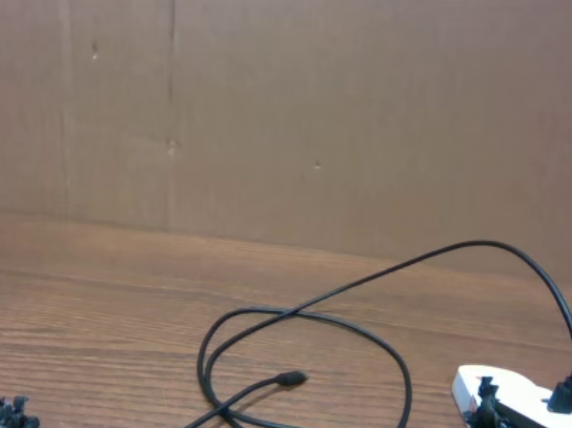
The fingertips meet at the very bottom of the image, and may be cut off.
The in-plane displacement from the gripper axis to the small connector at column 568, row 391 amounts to 19.7 centimetres right and 12.4 centimetres down.
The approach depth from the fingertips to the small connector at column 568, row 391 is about 15.2 centimetres.
